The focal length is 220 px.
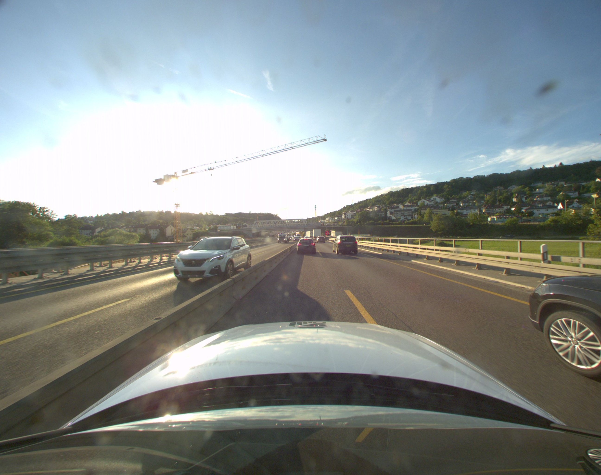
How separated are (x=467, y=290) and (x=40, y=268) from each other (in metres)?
14.5

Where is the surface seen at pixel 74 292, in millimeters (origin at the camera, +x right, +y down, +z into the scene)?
(-6774, 1625, 6607)

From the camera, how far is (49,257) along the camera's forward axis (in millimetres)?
8685

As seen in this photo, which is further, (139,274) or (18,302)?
(139,274)

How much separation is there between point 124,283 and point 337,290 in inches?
288

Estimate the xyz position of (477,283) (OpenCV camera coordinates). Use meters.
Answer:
(5.42, 1.47, 7.06)

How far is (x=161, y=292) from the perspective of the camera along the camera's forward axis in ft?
21.0

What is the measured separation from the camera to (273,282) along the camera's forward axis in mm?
7615

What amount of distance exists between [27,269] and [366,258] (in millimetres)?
16157

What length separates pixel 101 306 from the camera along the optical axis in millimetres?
5178

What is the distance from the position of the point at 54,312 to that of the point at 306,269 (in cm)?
796

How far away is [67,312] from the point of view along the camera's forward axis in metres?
4.77

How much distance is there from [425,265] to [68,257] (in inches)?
634

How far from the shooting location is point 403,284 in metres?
6.90

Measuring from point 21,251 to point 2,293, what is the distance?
230 centimetres

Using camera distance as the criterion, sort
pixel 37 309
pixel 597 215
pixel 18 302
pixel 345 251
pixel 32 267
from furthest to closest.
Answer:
pixel 597 215 → pixel 345 251 → pixel 32 267 → pixel 18 302 → pixel 37 309

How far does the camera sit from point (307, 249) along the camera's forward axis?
746 inches

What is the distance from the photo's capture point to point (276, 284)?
724 centimetres

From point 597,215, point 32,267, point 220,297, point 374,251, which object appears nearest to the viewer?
point 220,297

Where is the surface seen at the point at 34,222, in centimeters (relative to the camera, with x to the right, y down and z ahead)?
(-7359, -373, 6122)

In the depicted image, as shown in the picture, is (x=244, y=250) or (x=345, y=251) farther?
(x=345, y=251)

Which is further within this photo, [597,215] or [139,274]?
[597,215]

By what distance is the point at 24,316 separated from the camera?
4.52 meters
